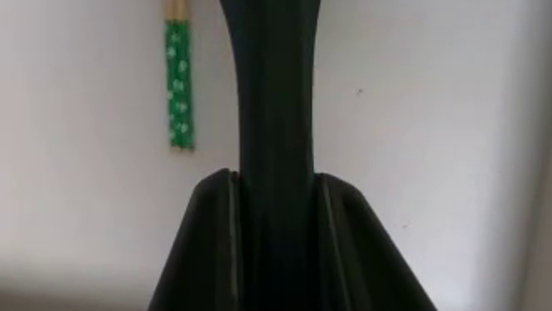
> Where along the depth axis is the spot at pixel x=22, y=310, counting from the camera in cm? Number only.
33.4
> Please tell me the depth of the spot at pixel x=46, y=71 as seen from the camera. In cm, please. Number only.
33.3
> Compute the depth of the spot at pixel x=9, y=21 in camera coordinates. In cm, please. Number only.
32.9
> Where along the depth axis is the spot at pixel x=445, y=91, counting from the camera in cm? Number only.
33.4
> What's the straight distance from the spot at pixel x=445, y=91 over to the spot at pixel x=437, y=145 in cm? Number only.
3.2
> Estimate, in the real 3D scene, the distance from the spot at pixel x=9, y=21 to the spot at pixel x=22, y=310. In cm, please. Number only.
18.1
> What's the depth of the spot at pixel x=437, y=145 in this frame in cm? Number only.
33.4
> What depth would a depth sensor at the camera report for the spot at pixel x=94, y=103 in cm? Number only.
33.6
